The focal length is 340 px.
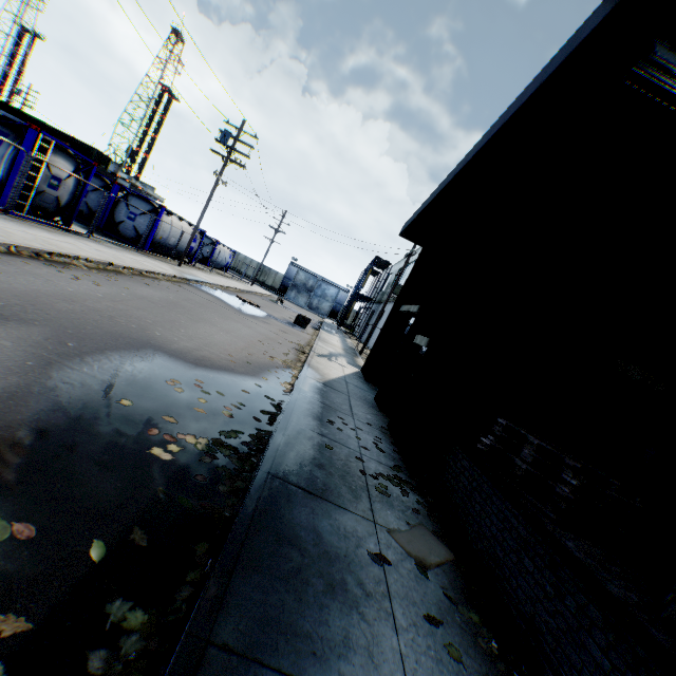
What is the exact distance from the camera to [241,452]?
438cm

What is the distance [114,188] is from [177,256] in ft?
20.2

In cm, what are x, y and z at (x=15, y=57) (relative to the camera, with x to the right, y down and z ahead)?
(-6689, -5813, 7006)

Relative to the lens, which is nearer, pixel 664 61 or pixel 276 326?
pixel 664 61

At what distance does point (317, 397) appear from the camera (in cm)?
776

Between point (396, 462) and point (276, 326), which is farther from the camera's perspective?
point (276, 326)

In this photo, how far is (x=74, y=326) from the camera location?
566 cm

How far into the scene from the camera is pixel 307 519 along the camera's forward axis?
133 inches

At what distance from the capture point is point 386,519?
4.09 metres

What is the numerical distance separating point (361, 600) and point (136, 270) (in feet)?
46.4

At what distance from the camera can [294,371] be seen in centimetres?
999

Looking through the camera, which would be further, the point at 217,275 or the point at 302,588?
the point at 217,275

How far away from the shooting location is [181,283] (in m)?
16.4

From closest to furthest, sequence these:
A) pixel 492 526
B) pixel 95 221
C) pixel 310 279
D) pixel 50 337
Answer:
pixel 492 526 < pixel 50 337 < pixel 95 221 < pixel 310 279

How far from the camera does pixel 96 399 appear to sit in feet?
13.1

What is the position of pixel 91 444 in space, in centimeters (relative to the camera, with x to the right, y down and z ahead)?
(-237, 102, 325)

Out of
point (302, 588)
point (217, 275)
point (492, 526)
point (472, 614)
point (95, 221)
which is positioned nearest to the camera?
point (302, 588)

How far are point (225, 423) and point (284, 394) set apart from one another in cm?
254

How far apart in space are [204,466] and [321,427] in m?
2.60

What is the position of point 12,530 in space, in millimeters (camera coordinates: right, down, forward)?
(-2094, 1239, 2172)

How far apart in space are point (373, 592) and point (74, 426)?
10.6ft

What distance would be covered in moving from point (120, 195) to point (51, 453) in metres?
23.5

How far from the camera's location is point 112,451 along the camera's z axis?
3.29 m
